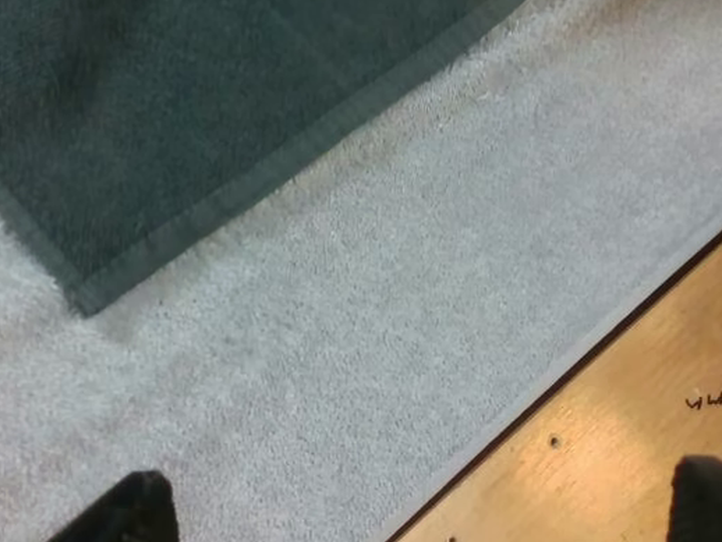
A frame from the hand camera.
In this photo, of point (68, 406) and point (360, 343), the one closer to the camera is point (68, 406).
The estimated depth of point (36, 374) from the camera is 11.7 in.
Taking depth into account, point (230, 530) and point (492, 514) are 4.2 in apart.
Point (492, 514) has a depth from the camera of 13.6 in.
